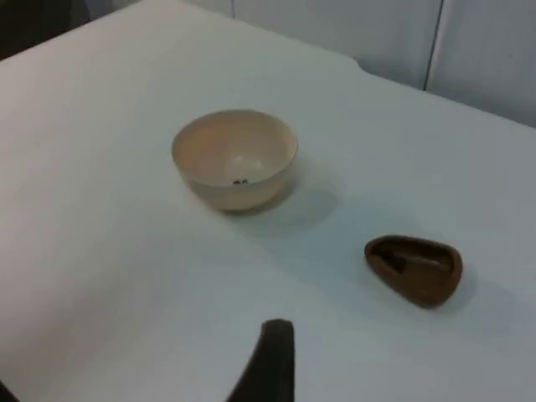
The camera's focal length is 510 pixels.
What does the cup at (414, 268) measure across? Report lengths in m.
0.090m
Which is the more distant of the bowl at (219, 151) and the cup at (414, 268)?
The bowl is further.
